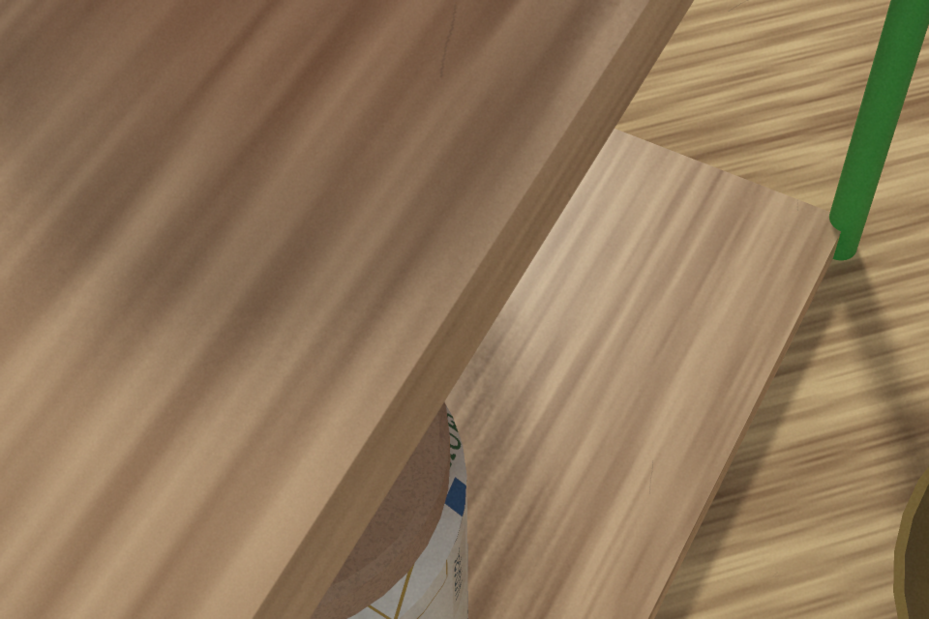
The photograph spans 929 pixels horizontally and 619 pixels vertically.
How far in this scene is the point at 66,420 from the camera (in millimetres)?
163

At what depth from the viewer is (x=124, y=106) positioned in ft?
0.610

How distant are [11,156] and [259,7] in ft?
0.112

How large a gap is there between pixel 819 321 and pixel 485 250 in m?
0.394

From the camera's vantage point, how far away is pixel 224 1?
195 mm

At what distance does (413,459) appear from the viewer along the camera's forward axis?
338mm

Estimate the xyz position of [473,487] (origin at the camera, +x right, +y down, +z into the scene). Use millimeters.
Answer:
(3, 54, 498)

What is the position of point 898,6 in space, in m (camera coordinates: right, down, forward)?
(0.123, -0.086, 0.468)

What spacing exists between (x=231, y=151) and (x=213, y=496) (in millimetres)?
43

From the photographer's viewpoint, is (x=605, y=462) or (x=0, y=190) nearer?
(x=0, y=190)

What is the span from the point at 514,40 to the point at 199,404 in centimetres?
5.8

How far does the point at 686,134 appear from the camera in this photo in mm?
596

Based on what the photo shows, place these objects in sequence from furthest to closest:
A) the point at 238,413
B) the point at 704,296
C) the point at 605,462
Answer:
the point at 704,296
the point at 605,462
the point at 238,413

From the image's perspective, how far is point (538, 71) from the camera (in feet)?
0.619

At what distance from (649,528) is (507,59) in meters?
0.319

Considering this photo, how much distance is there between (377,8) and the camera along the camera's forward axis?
0.638 ft

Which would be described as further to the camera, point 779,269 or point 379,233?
point 779,269

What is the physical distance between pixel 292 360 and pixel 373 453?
0.012 meters

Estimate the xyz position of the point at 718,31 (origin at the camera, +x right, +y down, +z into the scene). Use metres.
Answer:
(0.096, -0.105, 0.625)

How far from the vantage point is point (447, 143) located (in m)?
0.183

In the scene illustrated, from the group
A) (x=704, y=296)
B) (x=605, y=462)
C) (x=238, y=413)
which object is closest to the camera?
(x=238, y=413)

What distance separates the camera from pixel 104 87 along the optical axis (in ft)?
0.616
